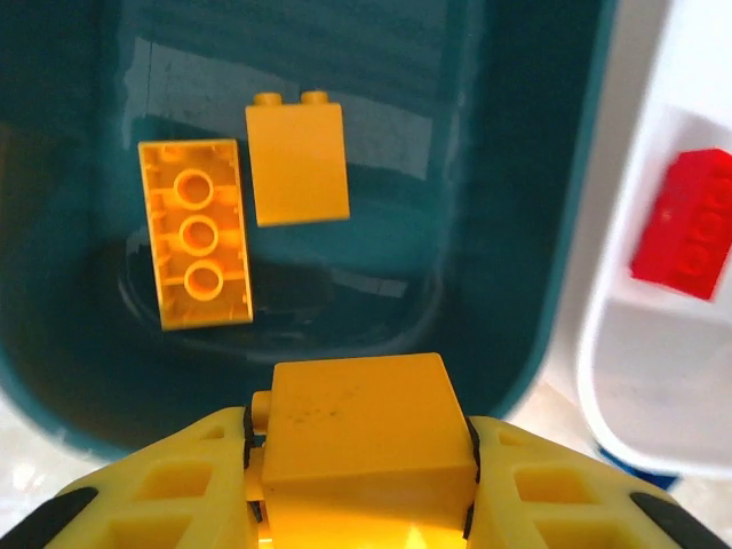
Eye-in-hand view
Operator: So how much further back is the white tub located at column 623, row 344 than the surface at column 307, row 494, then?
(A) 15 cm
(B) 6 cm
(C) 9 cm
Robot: (A)
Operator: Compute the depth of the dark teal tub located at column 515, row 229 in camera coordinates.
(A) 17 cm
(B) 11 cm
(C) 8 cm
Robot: (A)
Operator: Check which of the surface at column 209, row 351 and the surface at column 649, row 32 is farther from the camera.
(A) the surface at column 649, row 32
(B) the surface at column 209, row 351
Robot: (B)
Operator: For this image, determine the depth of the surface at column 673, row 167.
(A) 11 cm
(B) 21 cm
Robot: (B)
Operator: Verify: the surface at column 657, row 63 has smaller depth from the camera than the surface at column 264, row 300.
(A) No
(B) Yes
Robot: (B)
